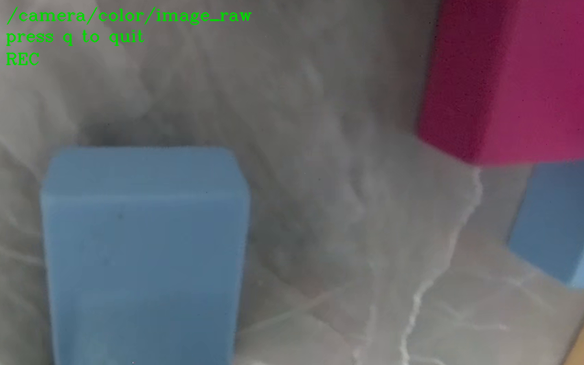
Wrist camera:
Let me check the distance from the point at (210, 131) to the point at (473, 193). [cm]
about 6.3 cm
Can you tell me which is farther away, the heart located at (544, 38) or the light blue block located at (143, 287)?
the heart
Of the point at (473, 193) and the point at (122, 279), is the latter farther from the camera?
no
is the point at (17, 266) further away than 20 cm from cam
no
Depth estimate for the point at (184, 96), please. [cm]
about 7.7 cm
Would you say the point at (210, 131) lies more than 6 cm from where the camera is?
yes
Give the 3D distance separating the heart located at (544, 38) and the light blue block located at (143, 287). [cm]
about 7.4 cm
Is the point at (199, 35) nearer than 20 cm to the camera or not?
yes
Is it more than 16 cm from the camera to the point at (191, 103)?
no
